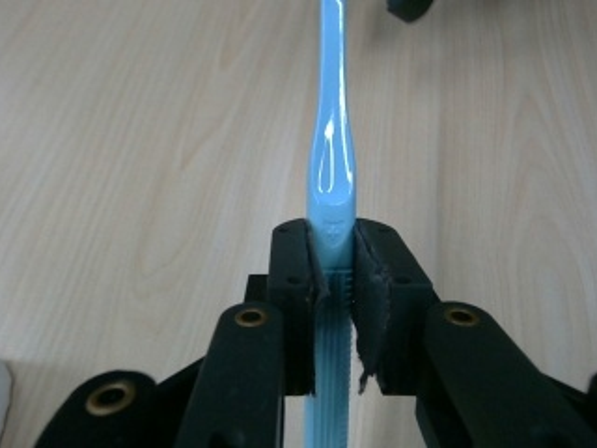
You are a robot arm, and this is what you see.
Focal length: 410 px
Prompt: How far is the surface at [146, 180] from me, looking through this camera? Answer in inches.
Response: ~9.8 inches

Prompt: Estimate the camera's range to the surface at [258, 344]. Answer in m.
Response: ~0.062 meters

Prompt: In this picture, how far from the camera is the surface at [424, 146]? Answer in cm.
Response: ~22.1 centimeters

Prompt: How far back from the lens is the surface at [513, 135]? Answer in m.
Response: ~0.213 meters

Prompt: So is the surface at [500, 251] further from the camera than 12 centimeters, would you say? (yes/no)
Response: Yes

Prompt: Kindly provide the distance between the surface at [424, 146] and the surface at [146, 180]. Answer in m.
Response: ~0.166 meters

